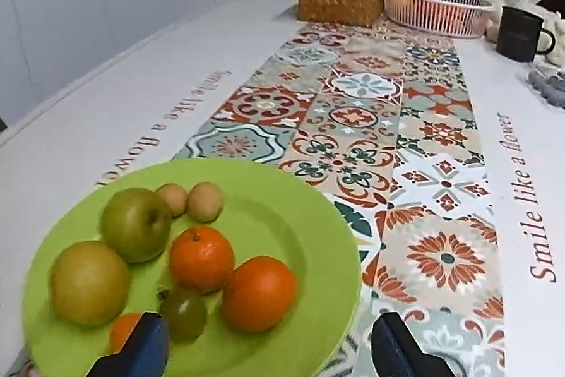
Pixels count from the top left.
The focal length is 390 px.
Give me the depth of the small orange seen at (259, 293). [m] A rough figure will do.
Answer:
0.19 m, roughly.
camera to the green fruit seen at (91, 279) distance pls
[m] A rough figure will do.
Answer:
Estimated at 0.20 m.
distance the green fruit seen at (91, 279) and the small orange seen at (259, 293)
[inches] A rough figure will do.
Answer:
I'd say 4 in.
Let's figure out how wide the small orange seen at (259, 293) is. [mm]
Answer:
That'd be about 43 mm.
